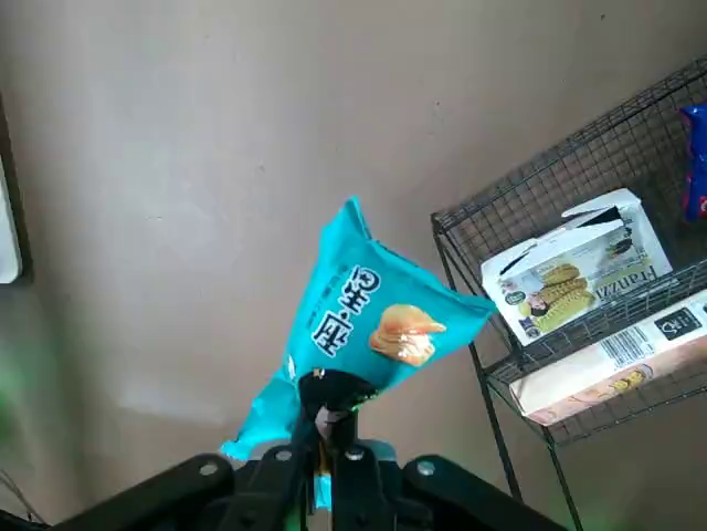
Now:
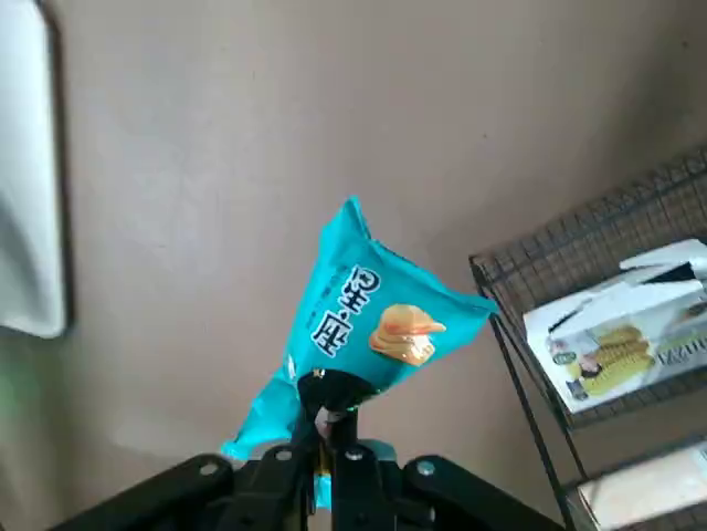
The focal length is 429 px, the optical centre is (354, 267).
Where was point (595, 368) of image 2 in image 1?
[543, 306]
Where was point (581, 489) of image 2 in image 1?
[511, 385]
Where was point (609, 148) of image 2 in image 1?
[544, 110]
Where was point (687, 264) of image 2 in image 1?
[614, 208]
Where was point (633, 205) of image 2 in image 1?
[569, 160]
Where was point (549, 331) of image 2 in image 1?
[500, 273]
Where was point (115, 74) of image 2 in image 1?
[110, 63]
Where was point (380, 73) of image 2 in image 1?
[342, 52]
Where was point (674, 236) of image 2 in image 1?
[606, 186]
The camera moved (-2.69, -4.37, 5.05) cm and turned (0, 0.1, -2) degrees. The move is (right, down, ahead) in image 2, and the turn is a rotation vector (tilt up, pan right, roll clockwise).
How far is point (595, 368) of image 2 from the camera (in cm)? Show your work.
In image 1: (543, 306)
Lens distortion: small
With the camera's turn undone = (543, 306) rotated by (0, -0.1, 2) degrees = (541, 313)
Shift in y = 313 - 368 = -55 px
Pixels from centre = 313 - 267 = 46 px
Depth = (focal length * move down - pixels from centre * move ahead) / shift = (429 * (-4.37) - 46 * 5.05) / (-55) = (-1874.73 - 232.3) / (-55) = -2107.03 / (-55) = 38.3 cm
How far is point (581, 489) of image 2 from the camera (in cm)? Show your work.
In image 1: (511, 385)
Lens distortion: small
With the camera's turn undone = (511, 385) rotated by (0, -0.1, 2) degrees = (506, 390)
Shift in y = 390 - 489 = -99 px
Pixels from centre = 390 - 267 = 123 px
Depth = (focal length * move down - pixels from centre * move ahead) / shift = (429 * (-4.37) - 123 * 5.05) / (-99) = (-1874.73 - 621.15) / (-99) = -2495.88 / (-99) = 25.2 cm
